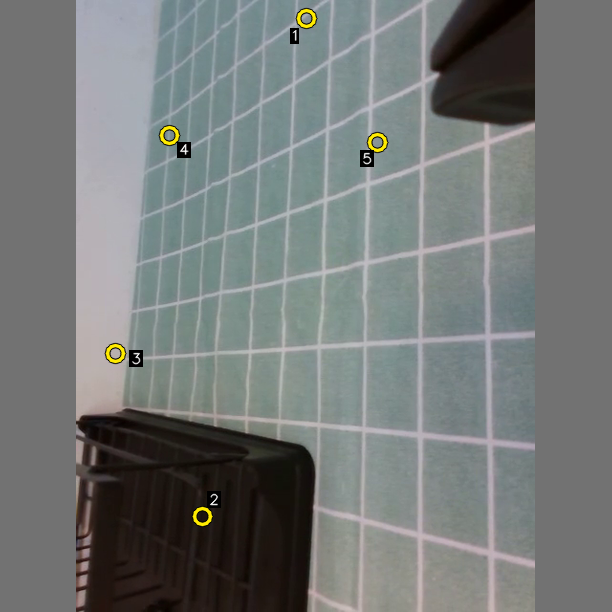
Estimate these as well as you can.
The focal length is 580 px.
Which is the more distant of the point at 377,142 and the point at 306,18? It would be the point at 306,18.
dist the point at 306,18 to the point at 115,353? 369 millimeters
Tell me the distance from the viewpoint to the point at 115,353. Estimated at 601 millimeters.
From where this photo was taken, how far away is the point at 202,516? Looks like 427 millimeters.
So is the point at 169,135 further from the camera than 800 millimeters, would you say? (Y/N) N.
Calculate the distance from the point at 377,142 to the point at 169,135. Straight line: 307 millimeters.
